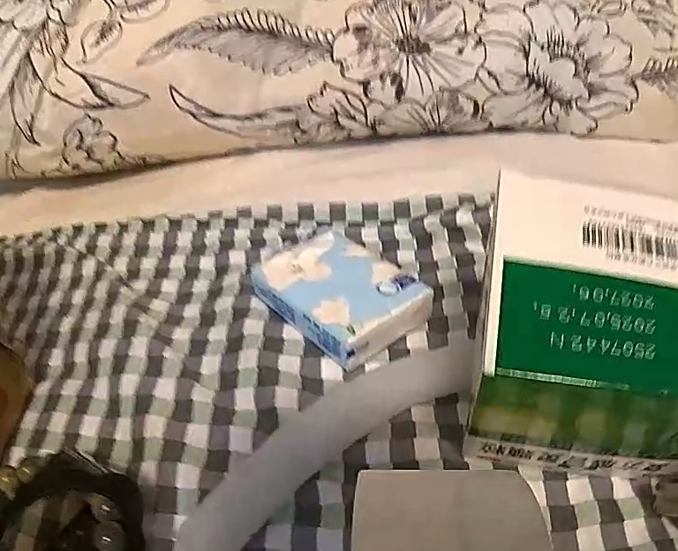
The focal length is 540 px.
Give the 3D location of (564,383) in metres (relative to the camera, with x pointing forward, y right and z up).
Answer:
(0.127, 0.057, -0.026)

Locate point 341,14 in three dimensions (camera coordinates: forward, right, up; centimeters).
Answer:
(35.8, -0.7, 18.7)

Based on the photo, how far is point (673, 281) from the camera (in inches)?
5.46

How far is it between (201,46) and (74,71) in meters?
0.098

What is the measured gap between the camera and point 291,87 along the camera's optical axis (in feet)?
1.190

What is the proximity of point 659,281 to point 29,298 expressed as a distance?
322 mm

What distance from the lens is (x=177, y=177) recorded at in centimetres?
38.9

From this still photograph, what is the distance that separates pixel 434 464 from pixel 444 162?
238mm

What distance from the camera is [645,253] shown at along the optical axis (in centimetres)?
14.5

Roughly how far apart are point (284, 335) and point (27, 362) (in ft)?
0.474

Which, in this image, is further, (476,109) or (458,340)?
(476,109)

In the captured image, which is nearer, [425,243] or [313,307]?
[313,307]

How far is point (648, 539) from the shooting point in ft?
0.511

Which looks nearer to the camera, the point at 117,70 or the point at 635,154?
the point at 117,70

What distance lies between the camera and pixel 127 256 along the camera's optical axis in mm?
313

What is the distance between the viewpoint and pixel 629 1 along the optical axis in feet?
1.243

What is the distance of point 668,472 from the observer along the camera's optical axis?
0.165 meters
